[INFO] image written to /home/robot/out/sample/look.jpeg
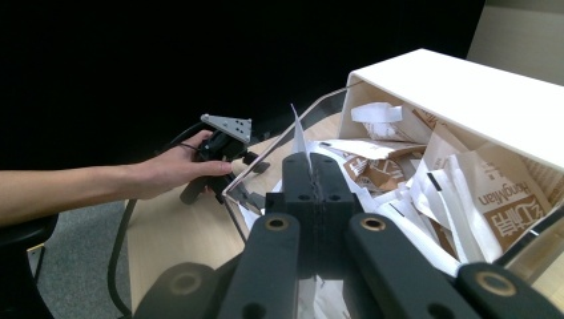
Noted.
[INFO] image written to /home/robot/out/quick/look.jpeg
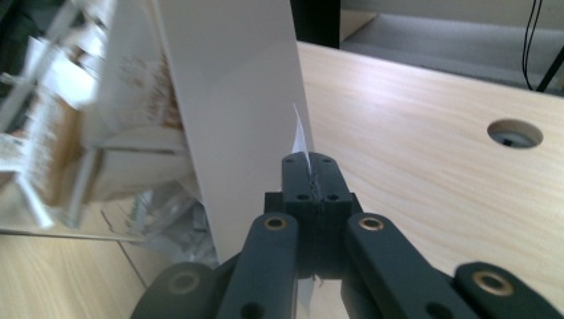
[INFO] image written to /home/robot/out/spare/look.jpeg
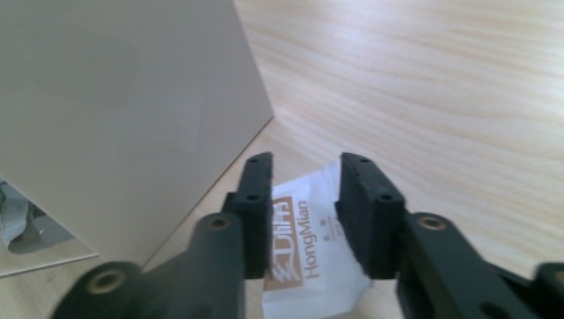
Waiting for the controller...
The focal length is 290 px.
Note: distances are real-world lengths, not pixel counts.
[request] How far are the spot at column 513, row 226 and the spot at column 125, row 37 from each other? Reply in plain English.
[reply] Estimated: 174 millimetres.
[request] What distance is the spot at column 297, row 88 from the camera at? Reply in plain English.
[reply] Looks like 202 millimetres.
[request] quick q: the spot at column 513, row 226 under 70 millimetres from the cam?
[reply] no
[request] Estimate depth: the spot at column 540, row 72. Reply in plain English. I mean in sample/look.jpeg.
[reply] 1321 millimetres or so.
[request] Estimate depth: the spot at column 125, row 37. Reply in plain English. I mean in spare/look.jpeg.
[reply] Depth: 98 millimetres.
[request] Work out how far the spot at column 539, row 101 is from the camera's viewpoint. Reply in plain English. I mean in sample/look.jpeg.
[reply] It's roughly 139 millimetres from the lens.
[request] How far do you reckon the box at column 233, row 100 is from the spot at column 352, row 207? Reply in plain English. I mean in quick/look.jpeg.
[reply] My estimate is 95 millimetres.
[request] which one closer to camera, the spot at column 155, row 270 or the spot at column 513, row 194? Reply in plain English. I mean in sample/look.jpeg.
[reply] Should be the spot at column 513, row 194.
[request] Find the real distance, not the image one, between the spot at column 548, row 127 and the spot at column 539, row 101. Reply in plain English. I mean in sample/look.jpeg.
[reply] Best guess: 24 millimetres.
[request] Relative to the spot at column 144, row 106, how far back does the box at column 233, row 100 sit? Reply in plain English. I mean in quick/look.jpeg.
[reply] Around 25 millimetres deeper.
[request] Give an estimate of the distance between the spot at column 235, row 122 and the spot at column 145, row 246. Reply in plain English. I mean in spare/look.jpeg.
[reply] About 80 millimetres.
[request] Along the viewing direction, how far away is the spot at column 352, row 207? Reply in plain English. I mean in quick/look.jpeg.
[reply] About 83 millimetres.
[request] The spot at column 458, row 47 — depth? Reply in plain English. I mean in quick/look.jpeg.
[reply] The depth is 1571 millimetres.
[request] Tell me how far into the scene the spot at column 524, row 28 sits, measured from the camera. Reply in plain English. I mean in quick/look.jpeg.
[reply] Around 1248 millimetres.
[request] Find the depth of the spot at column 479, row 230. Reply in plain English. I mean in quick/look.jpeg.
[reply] That's 255 millimetres.
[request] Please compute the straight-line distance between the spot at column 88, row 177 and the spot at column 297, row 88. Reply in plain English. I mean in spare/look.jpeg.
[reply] Looks like 138 millimetres.
